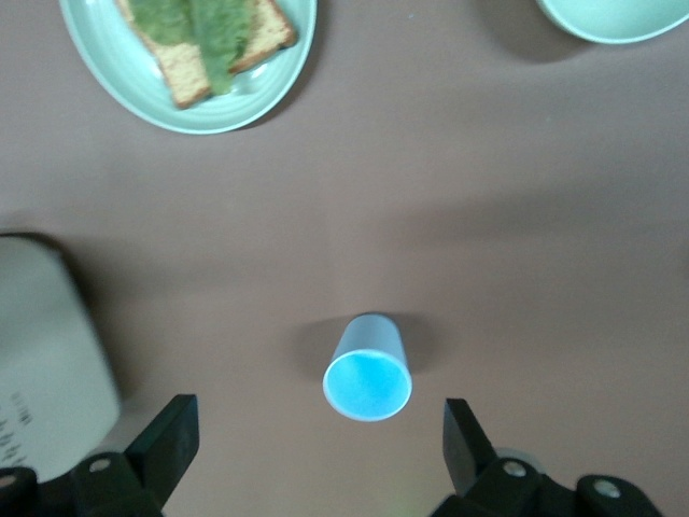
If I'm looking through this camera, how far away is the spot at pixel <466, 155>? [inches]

14.5 inches.

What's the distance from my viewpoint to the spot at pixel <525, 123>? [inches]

13.9 inches.

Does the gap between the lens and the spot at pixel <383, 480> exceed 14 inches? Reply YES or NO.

YES.

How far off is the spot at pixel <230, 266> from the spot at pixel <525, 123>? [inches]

12.0 inches.

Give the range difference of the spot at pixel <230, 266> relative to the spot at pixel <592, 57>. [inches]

3.7 inches.

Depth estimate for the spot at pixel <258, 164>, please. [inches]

15.1 inches.

